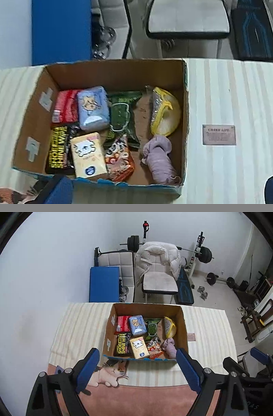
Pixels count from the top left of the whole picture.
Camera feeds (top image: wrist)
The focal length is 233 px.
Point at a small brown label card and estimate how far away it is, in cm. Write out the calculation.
Position in the image: (219, 135)
Edges: (202, 135), (235, 135)
Apparent size = 235 - 202 = 33 px
Real size: about 7.4 cm
Distance = focal length * real size / apparent size = 233 * 7.4 / 33 = 52.2 cm
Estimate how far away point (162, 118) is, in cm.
47.1
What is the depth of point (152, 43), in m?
1.562
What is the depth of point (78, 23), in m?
0.932
